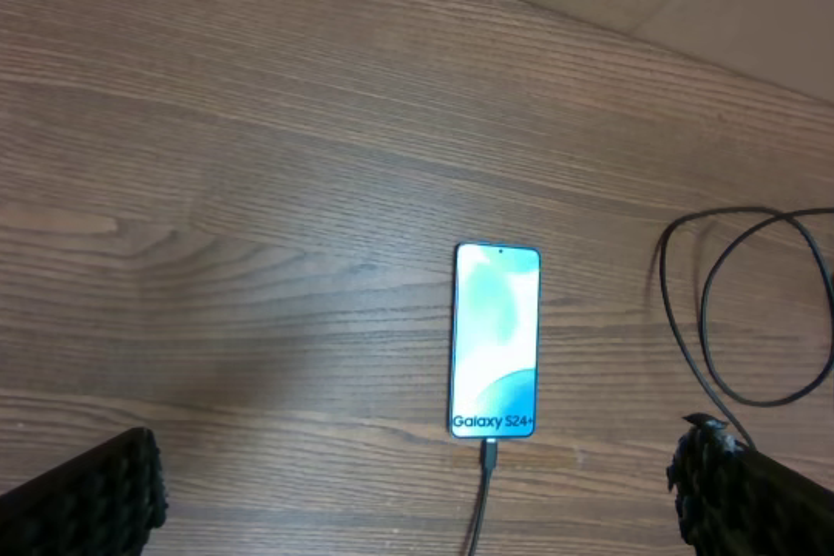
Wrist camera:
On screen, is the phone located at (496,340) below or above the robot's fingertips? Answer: above
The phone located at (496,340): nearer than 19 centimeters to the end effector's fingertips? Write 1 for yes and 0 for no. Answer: 0
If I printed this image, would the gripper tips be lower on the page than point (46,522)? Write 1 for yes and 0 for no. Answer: 0
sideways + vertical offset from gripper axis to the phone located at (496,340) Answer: right 7.6 centimeters, then down 15.4 centimeters
